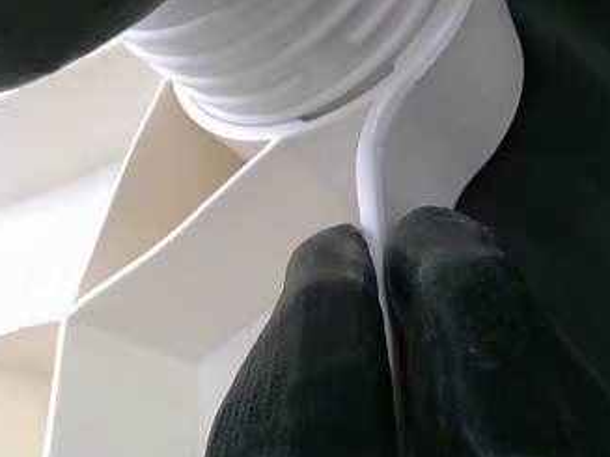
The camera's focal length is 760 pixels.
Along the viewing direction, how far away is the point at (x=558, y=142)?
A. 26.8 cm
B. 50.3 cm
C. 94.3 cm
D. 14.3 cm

D

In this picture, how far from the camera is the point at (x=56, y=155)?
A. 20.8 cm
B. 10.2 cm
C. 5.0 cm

A

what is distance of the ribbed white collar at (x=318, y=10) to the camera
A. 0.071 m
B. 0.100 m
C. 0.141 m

B

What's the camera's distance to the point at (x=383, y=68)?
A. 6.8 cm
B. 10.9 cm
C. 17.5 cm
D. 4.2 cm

B

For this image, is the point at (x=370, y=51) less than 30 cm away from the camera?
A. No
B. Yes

B

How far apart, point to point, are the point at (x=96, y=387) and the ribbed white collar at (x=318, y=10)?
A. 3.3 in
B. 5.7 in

A

